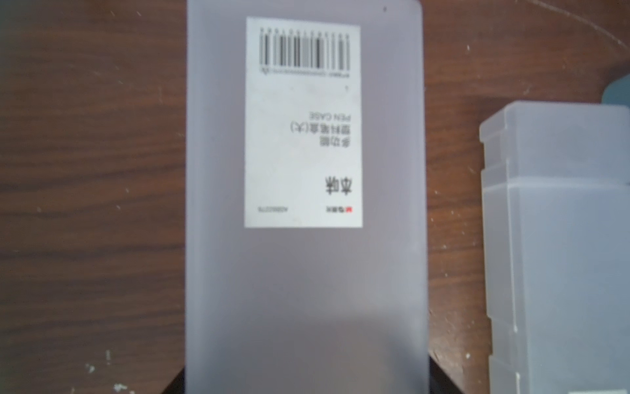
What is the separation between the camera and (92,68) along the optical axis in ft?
0.430

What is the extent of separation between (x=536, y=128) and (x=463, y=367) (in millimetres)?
137

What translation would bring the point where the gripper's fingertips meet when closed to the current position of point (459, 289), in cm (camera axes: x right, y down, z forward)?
(8.9, -0.5, 4.1)

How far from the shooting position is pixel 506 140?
12.8 centimetres

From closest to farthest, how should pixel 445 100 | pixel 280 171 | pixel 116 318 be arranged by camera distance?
pixel 280 171 < pixel 116 318 < pixel 445 100

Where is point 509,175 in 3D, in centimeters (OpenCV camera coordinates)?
(11.1, -1.8, 12.6)

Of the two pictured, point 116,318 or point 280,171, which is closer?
point 280,171

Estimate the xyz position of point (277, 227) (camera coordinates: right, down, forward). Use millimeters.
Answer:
(-10, 5, 60)

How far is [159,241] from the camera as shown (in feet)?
0.416

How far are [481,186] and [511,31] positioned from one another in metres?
0.106

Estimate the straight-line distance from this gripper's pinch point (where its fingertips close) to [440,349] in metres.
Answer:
0.087

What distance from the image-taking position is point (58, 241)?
12.3 centimetres

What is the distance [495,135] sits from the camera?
0.444 feet

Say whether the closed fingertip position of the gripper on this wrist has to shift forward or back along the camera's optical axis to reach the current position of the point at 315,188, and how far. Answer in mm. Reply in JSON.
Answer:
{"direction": "back", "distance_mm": 33}

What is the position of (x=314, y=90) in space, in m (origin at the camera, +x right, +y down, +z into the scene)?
(0.000, -0.032, 0.064)

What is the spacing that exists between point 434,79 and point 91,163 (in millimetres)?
216

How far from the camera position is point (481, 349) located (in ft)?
0.437

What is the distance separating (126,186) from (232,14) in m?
0.114

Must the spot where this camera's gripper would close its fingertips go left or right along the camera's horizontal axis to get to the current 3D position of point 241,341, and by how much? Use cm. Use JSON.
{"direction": "left", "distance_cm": 1.8}

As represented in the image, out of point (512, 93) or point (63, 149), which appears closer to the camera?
point (63, 149)

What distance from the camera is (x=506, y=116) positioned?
5.02 inches

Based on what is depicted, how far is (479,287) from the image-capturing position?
5.41 inches

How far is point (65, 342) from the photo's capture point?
119 mm

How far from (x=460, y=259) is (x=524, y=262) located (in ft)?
0.096

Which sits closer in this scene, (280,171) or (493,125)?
(280,171)

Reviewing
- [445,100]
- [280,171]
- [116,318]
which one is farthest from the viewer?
[445,100]

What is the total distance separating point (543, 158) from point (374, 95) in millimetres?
125
